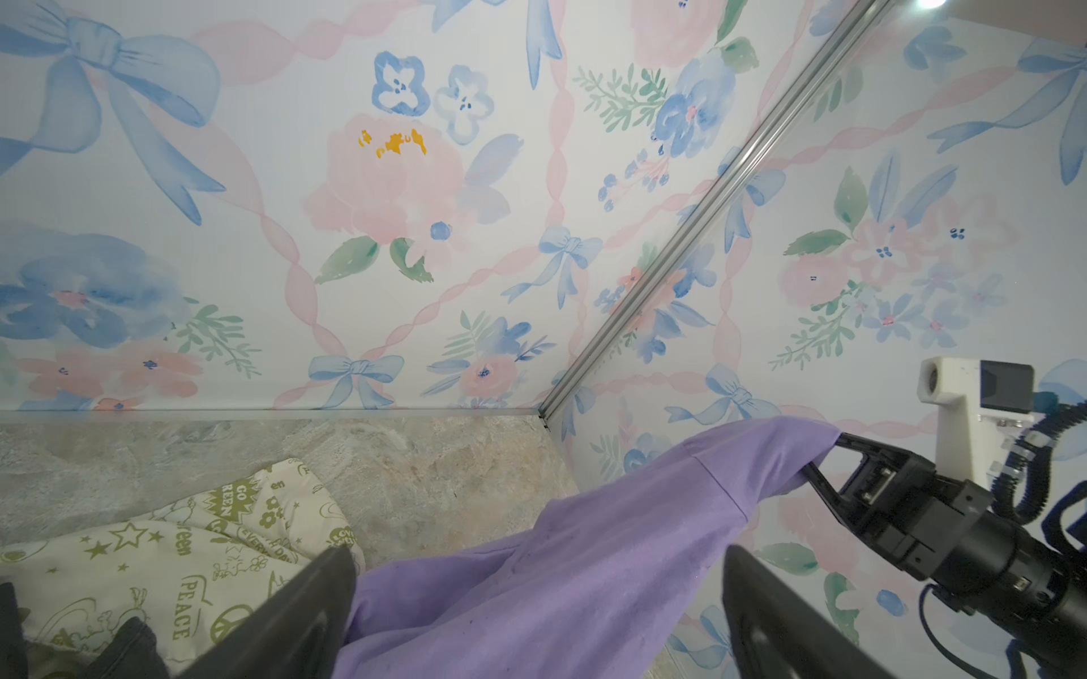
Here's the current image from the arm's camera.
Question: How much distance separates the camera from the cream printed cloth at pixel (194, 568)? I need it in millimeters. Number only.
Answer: 370

